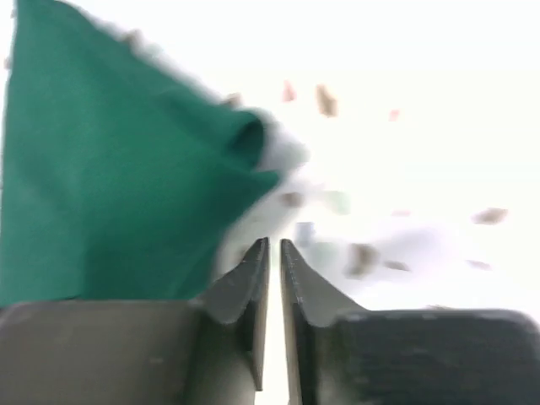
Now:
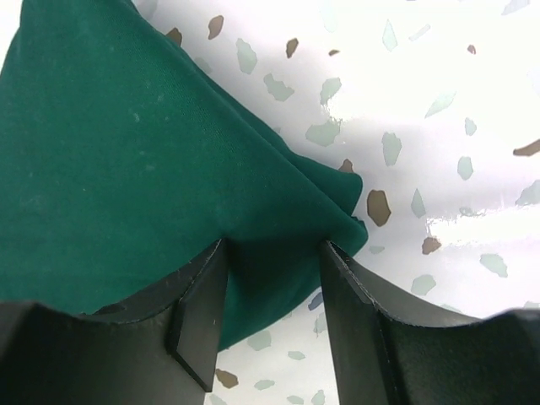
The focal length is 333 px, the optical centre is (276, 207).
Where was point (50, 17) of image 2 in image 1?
[25, 43]
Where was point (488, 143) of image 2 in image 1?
out of view
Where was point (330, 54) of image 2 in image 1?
out of view
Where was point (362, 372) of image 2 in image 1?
on the gripper
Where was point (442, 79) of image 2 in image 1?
out of view
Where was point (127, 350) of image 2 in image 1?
on the gripper
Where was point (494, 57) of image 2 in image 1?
out of view
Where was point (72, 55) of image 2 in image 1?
[41, 63]
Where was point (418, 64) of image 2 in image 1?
out of view
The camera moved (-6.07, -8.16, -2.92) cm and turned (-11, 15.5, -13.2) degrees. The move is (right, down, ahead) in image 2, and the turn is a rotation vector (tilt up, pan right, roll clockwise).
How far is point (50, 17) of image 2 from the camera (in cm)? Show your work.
Match in image 1: (25, 43)
Lens distortion: small
Corrected for the turn = (25, 43) rotated by (11, -15.5, 13.2) degrees = (-144, -220)
Parallax in y = -220 − 17 = -237 px
Pixels from centre = -220 − 207 = -427 px
Depth = (focal length × move down − pixels from centre × move ahead) / parallax = (333 × (-8.16) − (-427) × (-2.92)) / (-237) = (-2717.28 − 1246.84) / (-237) = -3964.12 / (-237) = 16.7 cm
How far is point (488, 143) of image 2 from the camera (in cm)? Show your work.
Match in image 1: out of view, so can't triangulate
Estimated depth ≈ 16.0 cm
